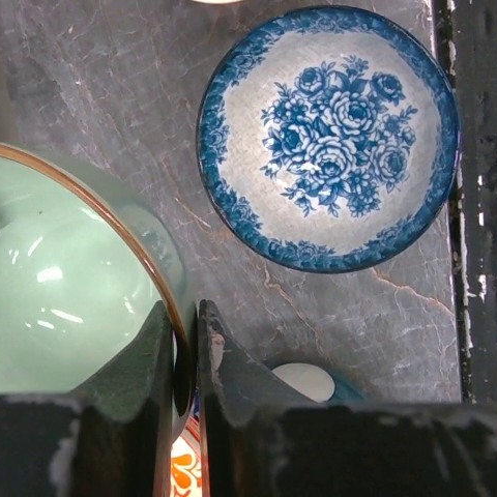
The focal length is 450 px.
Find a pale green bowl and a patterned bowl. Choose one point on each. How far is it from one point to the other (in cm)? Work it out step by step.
Pale green bowl: at (22, 311), depth: about 18.2 cm
Patterned bowl: at (329, 124), depth: about 23.8 cm
Difference in the image plane: about 16.9 cm
Depth difference = 23.8 - 18.2 = 5.6 cm
Distance = sqrt(difference in the image plane^2 + depth difference^2) = sqrt(16.9^2 + 5.6^2) = 17.8 cm
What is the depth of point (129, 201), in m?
0.126
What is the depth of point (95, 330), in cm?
17.9
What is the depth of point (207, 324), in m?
0.112
